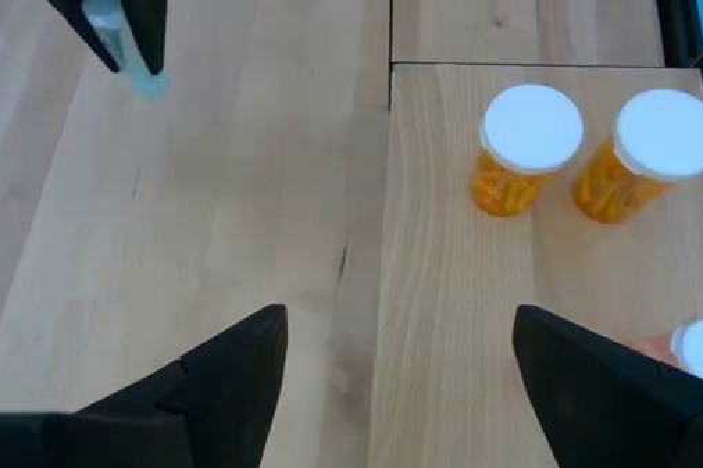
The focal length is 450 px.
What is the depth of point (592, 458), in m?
0.075
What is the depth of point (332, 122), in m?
0.347
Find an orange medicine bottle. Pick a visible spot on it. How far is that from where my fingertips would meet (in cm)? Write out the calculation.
Where the fingertips would meet: pixel (399, 333), depth ≈ 11.0 cm
Orange medicine bottle: pixel (531, 124), depth ≈ 20.8 cm
Forward = object depth - fingertip depth = 20.8 - 11.0 = 9.8 cm
Right of the fingertips ≈ 7.0 cm
Down from the fingertips ≈ -8.0 cm
Distance = √(forward² + right² + down²) = √(9.8² + 7.0² + (-8.0)²) = 14.5 cm
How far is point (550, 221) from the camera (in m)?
0.262
